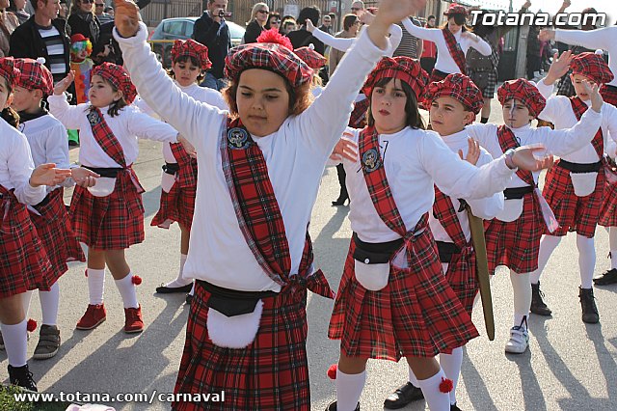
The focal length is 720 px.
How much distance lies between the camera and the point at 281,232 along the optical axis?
100 inches

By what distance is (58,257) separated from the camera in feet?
13.7

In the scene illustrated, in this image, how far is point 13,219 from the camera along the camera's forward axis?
3.63 m

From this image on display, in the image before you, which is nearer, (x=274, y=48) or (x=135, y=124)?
(x=274, y=48)

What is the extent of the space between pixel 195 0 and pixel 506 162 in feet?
90.4

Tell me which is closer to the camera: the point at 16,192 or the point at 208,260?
the point at 208,260

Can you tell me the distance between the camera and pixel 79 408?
94.1 inches

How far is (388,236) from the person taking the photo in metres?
3.29

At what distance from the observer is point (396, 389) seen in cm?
403

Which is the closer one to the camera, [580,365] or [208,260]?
[208,260]

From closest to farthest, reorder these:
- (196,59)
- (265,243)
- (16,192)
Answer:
(265,243) → (16,192) → (196,59)

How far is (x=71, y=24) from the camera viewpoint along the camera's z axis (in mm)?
9625

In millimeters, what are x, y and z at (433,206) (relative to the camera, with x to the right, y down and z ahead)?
(654, 8, 3748)

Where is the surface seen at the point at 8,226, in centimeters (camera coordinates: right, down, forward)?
(-151, 10, 359)

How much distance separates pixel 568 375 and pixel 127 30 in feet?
10.8

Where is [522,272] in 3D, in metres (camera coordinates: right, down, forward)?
(1.32, 0.41, 4.42)

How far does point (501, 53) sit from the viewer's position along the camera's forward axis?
74.8ft

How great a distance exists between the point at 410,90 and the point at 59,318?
290 cm

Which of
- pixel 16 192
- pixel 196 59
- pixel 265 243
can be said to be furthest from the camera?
pixel 196 59

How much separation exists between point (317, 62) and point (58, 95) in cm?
204

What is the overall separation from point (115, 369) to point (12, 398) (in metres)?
1.01

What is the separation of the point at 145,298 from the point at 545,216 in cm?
285

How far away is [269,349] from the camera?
2682 mm
